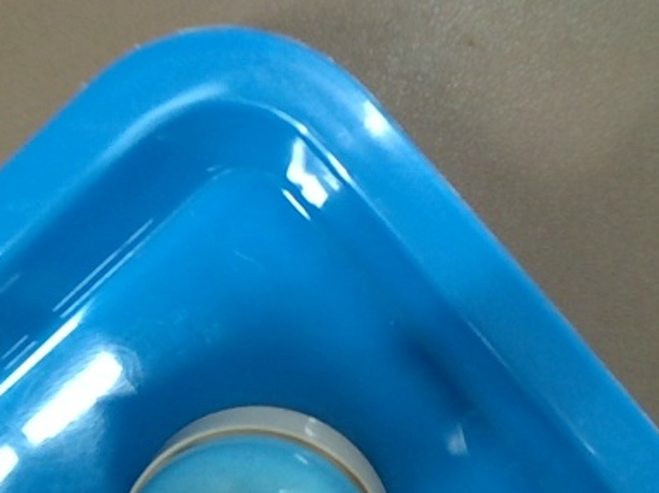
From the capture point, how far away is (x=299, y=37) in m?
0.15

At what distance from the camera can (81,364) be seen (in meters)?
0.15

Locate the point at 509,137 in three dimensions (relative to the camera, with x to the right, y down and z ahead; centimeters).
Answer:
(4.0, -2.4, 15.2)

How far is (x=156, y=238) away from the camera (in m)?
0.15

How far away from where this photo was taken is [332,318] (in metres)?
0.15

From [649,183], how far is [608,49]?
0.103ft

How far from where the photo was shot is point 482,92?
0.15m

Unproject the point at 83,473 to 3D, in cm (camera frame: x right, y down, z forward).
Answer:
(-5.9, 5.5, 15.7)

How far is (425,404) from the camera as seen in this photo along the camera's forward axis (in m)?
0.15

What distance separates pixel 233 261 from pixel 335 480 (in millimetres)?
54

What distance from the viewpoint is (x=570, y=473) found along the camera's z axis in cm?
13.5

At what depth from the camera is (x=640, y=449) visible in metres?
0.12

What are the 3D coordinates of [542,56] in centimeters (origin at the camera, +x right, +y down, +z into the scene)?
(4.7, -4.2, 15.1)

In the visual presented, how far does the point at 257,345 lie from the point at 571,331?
0.07 meters

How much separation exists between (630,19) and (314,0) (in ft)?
0.23

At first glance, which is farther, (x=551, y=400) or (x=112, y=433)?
(x=112, y=433)

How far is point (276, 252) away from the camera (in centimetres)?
15.3

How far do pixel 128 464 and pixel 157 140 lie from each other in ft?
0.26

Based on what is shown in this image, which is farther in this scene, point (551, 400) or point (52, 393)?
point (52, 393)

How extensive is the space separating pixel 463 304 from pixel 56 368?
9.7 cm

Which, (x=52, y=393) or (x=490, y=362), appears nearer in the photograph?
(x=490, y=362)
